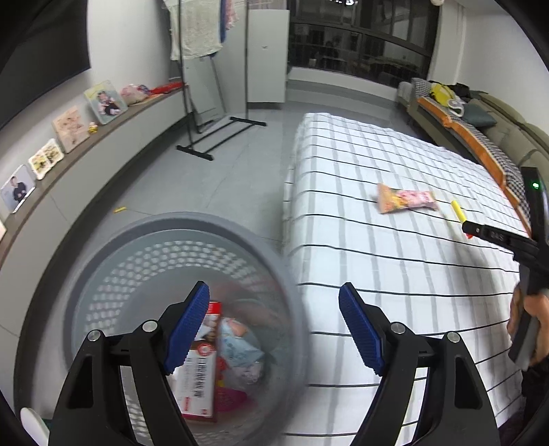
- quick q: point x=393, y=83 under 440 cm from the cam?
- Yep.
- quick q: point x=414, y=133 under 340 cm from the cam?
- Yep.
- quick q: point x=114, y=139 under 30 cm from the cam?
- Nope.
- quick q: point x=225, y=346 under 10 cm from the cam?
- Nope.
- quick q: point x=344, y=387 under 20 cm from the cam?
- Yep.
- quick q: point x=263, y=142 under 200 cm from the cam?
- Yep.
- How far from the camera would you say point x=129, y=127 is in centimeters? No need to be exact.
- 75 cm.
